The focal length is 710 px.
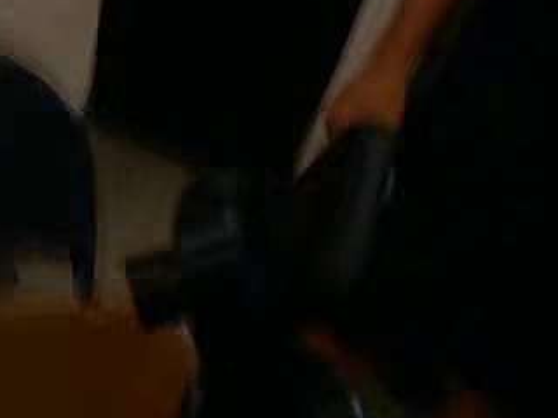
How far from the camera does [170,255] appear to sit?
8.8 centimetres

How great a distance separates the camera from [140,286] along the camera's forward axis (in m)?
0.087

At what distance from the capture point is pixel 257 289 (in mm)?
85

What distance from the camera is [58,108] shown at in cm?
64.8

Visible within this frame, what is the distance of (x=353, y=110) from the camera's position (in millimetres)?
832

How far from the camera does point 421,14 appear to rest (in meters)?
0.850
